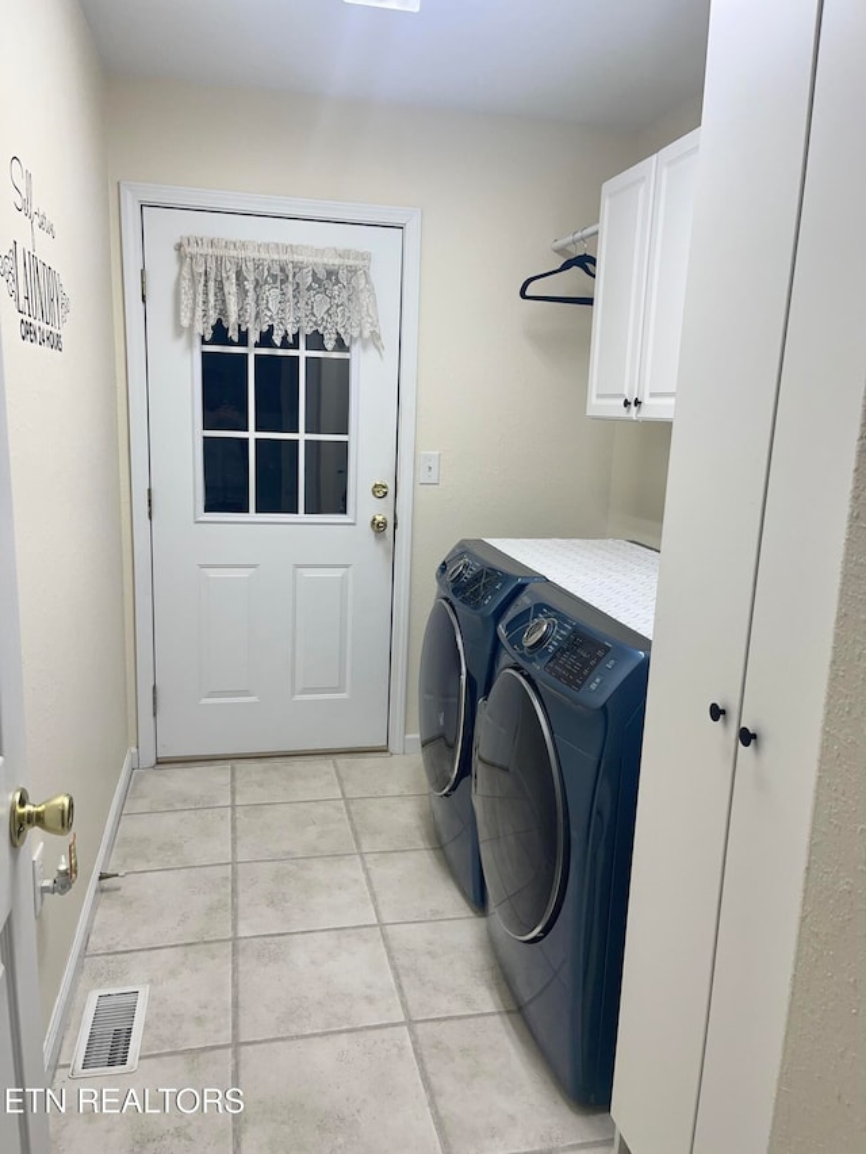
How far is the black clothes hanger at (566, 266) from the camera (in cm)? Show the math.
Edge pixels: (524, 280), (594, 280)
Real size ≈ 24.0 cm
Size in pixels = 594 - 524 = 70 px
Focal length ≈ 850 px
Depth = focal length × real size / size in pixels = 850 × 24.0 / 70 = 291.4 cm
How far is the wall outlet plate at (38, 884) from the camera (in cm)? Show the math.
Edge pixels: (38, 843), (38, 917)
Real size ≈ 14.0 cm
Size in pixels = 917 - 843 = 74 px
Depth = focal length × real size / size in pixels = 850 × 14.0 / 74 = 160.8 cm
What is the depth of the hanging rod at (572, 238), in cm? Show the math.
Edge pixels: (551, 250), (598, 229)
Real size ≈ 17.4 cm
Size in pixels = √((598 - 551)² + (250 - 229)²) = 51 px
Depth = focal length × real size / size in pixels = 850 × 17.4 / 51 = 290.0 cm
